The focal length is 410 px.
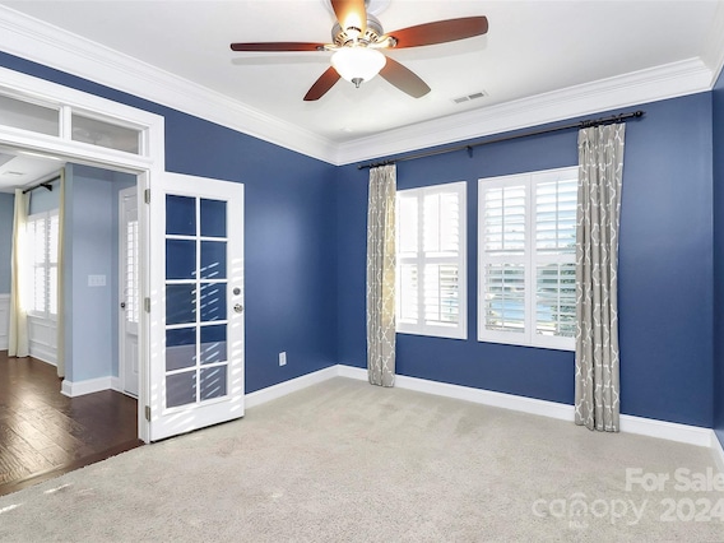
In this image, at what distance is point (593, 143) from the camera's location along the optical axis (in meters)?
3.45

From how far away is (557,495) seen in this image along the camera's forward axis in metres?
2.44

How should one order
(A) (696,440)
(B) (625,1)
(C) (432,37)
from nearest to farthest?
(C) (432,37) < (B) (625,1) < (A) (696,440)

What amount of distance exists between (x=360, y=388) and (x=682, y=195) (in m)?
3.38

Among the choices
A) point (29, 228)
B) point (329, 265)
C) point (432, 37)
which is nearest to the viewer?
point (432, 37)

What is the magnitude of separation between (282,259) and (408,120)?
194cm

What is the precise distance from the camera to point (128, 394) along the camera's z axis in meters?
4.35

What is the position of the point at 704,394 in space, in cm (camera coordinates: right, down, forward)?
(253, 91, 311)

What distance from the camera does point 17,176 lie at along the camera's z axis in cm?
566

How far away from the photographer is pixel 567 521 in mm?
2201

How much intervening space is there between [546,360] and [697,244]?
1446 millimetres

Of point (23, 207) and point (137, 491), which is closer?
point (137, 491)

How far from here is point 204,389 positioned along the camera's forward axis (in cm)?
344

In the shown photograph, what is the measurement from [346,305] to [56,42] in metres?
3.58

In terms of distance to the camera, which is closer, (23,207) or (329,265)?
(329,265)

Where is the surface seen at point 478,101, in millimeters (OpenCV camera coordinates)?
(1057, -1551, 3759)

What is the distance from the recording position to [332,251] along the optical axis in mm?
5084

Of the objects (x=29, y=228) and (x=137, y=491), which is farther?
(x=29, y=228)

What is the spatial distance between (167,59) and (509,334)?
366 centimetres

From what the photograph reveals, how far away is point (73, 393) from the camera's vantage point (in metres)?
4.28

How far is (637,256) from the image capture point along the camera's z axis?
3.35 meters

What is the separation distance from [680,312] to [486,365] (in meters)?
1.60

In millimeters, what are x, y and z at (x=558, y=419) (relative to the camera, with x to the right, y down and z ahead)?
(1718, 1300, 3634)
